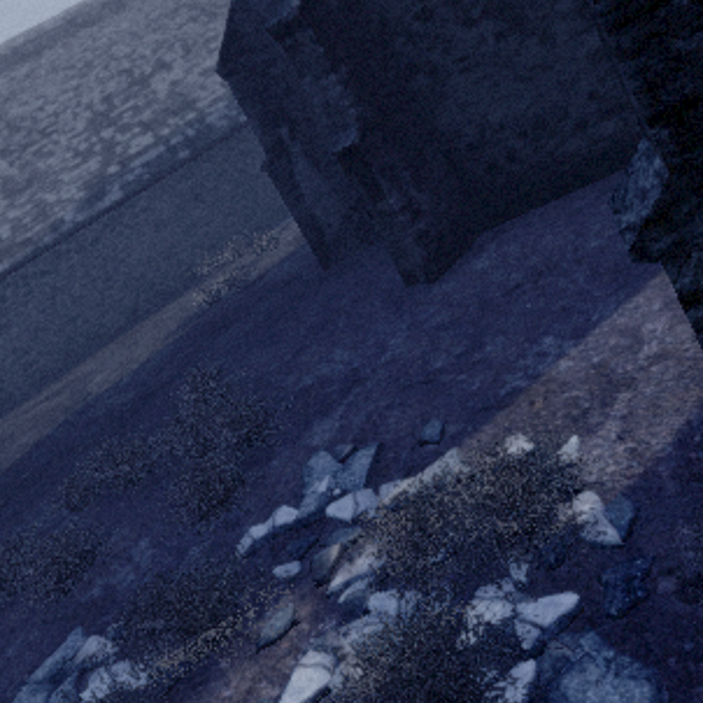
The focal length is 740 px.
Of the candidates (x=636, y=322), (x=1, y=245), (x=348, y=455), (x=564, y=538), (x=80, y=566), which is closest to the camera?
(x=564, y=538)

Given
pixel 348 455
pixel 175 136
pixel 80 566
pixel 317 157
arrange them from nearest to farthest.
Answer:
1. pixel 348 455
2. pixel 80 566
3. pixel 317 157
4. pixel 175 136

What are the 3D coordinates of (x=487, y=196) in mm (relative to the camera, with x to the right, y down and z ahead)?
(1932, -2298, 10613)

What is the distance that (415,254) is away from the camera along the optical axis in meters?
10.1

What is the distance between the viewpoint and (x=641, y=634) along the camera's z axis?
4.42 m

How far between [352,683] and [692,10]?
3.88 meters

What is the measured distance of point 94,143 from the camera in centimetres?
1988

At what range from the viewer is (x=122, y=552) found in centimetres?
826

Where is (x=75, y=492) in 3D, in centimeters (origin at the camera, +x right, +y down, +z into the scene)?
(-359, 171, 992)

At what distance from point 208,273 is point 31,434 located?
245 inches

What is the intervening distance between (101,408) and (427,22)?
8877mm

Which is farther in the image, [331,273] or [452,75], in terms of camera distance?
[331,273]

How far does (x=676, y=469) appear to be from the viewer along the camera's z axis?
206 inches

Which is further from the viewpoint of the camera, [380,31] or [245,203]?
[245,203]

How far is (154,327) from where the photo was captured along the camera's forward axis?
56.6ft

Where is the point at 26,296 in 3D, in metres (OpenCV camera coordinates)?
(-8.27, -1.49, 18.44)

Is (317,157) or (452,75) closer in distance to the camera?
(452,75)

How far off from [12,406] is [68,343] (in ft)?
6.59

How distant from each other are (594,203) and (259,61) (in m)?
6.11

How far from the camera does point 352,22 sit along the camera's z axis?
9481 mm

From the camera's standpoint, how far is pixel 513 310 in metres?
8.31

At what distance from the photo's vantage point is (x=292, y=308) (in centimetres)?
1274

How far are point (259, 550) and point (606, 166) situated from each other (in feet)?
22.2
